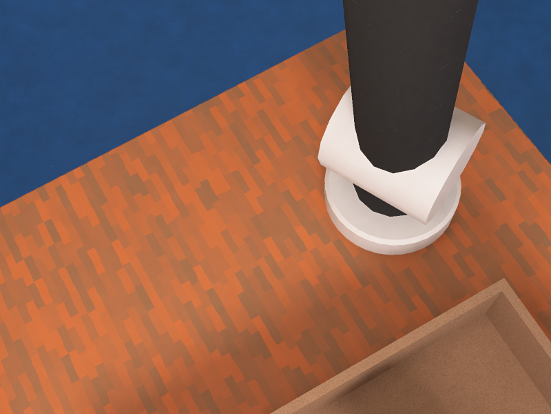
Operator: Looking at this photo, what's the depth of point (419, 34)?
Robot: roughly 0.413 m
Operator: Would you say point (504, 211) or point (343, 159) is farther from the camera?
Robot: point (504, 211)
Operator: Not the pixel distance, the real one: how far is point (352, 201) from point (419, 34)?
Robot: roughly 0.342 m
Operator: Distance of point (302, 410) relative to point (504, 211)?
Robot: roughly 0.297 m
Operator: Camera distance of point (352, 201)?
Robot: roughly 0.743 m
Operator: i need the depth for point (302, 410)
Robot: roughly 0.645 m
Operator: Between point (395, 278) and point (107, 14), how much farther out is the latter?
Robot: roughly 1.021 m
